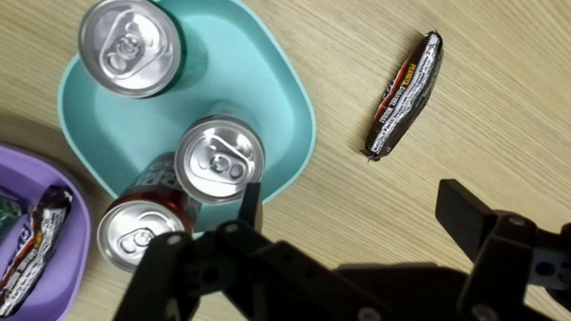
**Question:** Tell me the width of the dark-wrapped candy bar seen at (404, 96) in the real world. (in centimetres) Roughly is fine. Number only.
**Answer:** 4

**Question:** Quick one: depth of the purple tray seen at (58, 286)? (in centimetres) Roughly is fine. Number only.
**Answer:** 31

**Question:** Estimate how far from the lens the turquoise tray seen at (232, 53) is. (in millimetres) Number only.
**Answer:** 283

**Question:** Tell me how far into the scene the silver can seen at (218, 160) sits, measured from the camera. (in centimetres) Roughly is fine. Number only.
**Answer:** 20

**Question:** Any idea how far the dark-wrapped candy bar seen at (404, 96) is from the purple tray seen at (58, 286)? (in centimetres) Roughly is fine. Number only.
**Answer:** 36

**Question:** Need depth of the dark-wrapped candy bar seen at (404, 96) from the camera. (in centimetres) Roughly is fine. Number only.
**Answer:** 29

